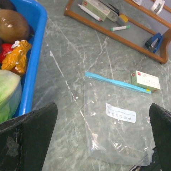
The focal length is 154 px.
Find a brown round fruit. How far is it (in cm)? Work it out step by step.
Pixel: (10, 25)
Endpoints: (9, 42), (13, 10)
Size in the image = sqrt((13 - 9)^2 + (42 - 10)^2) = 32 px
Actual size: about 7.3 cm
Depth = focal length * actual size / size in the image = 154 * 7.3 / 32 = 35.1 cm
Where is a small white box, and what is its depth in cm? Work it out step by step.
Pixel: (145, 81)
Endpoints: (130, 76), (159, 86)
Size in the image = sqrt((159 - 130)^2 + (86 - 76)^2) = 31 px
Actual size: about 12.3 cm
Depth = focal length * actual size / size in the image = 154 * 12.3 / 31 = 61.1 cm
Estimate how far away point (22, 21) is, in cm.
35.5
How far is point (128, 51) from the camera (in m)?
0.67
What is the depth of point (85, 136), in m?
0.42
